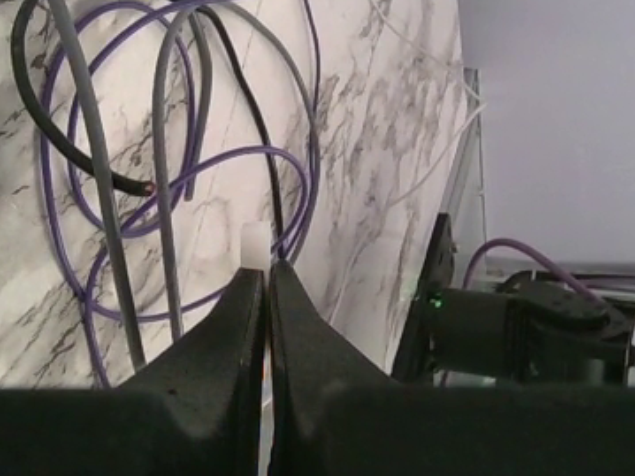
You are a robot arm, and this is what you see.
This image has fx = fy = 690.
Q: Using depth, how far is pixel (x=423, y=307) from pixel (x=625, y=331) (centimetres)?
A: Somewhere around 13.4 cm.
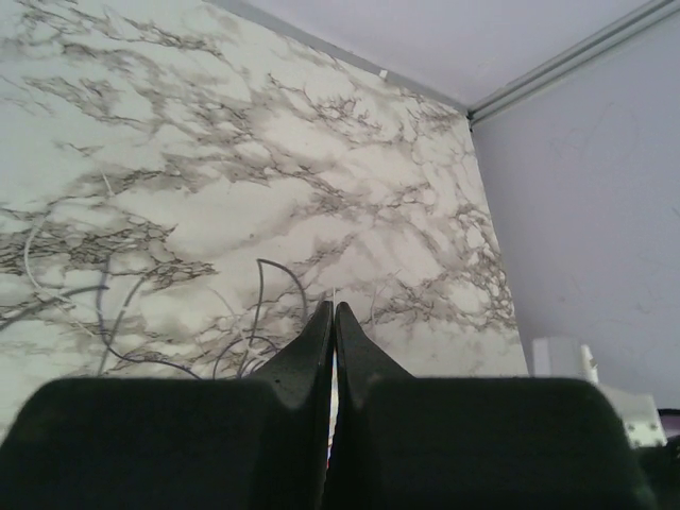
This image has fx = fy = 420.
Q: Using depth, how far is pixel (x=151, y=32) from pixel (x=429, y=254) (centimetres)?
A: Somewhere around 45.0 cm.
